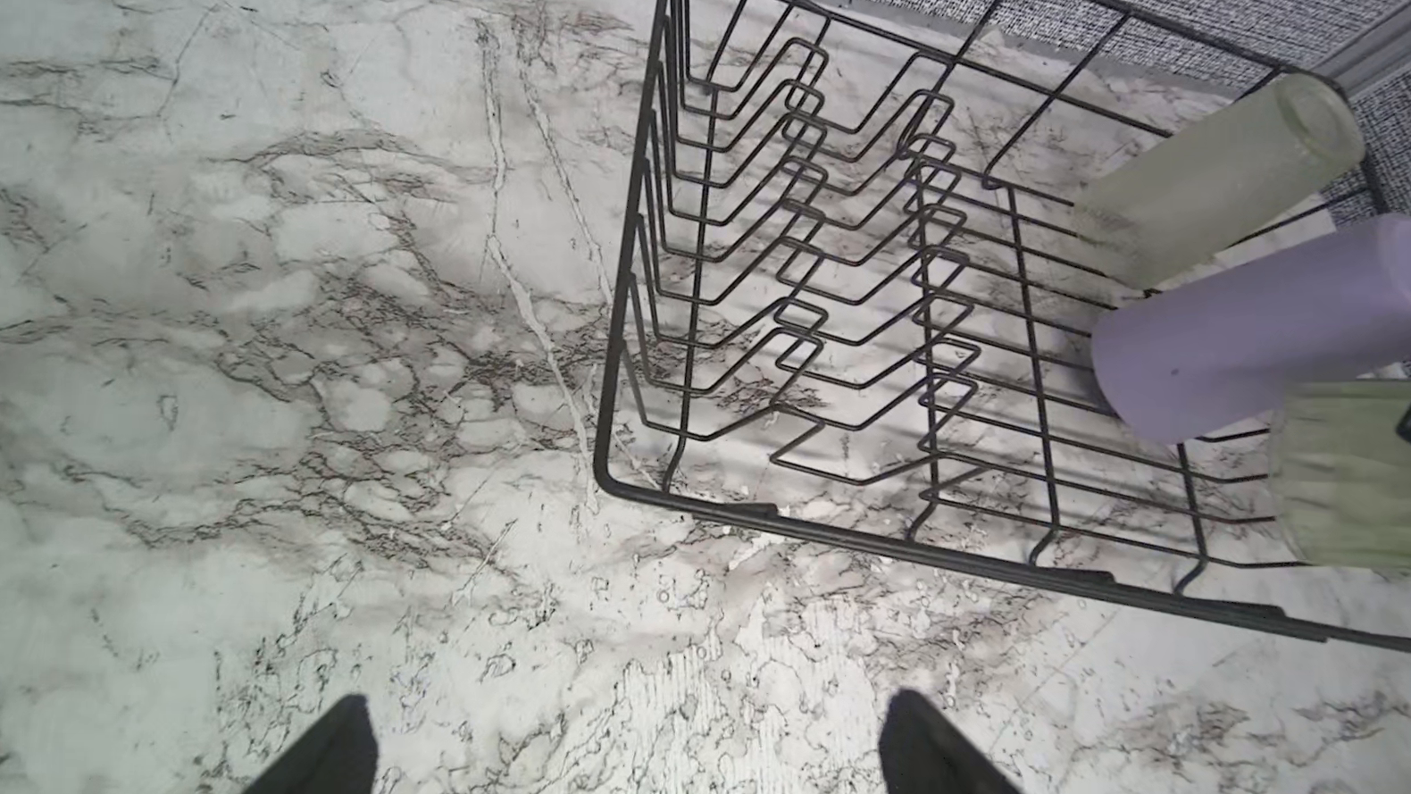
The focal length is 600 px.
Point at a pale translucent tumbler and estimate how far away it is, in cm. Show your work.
Pixel: (1238, 166)
Edges: (1187, 129), (1248, 233)
Size in pixels = √((1248 - 1187)² + (233 - 129)²) = 121 px
Real size ≈ 6.9 cm
Distance from the camera = focal length × real size / size in pixels = 600 × 6.9 / 121 = 34.2 cm
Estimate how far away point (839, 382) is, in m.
0.349
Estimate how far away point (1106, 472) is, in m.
0.394
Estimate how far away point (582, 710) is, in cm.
27.5
